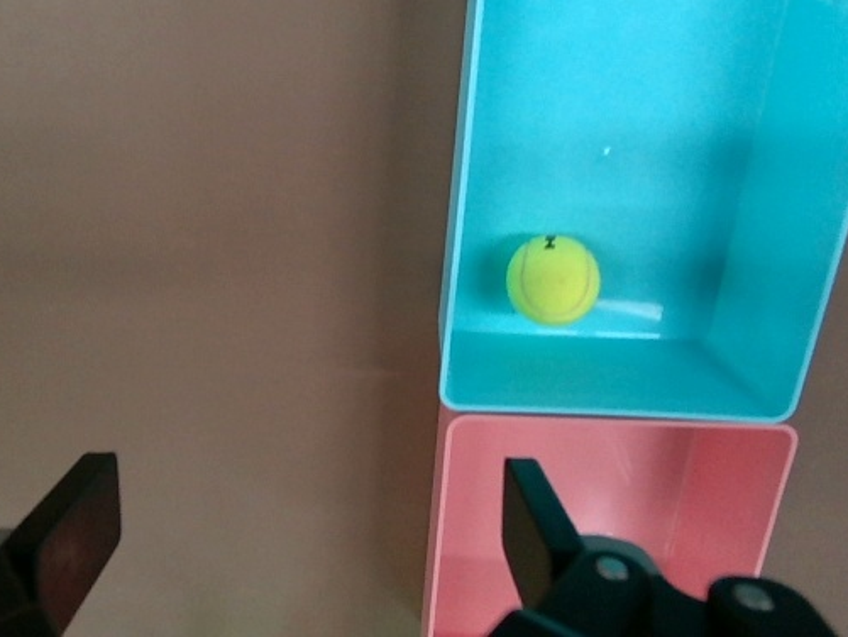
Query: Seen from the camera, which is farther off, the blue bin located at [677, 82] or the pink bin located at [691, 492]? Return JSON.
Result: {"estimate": "pink bin"}
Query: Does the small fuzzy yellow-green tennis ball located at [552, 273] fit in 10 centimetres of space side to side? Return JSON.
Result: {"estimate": true}
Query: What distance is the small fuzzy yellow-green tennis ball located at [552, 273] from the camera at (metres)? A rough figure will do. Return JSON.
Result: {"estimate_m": 0.45}
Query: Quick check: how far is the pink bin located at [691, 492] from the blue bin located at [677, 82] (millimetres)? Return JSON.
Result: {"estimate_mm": 350}
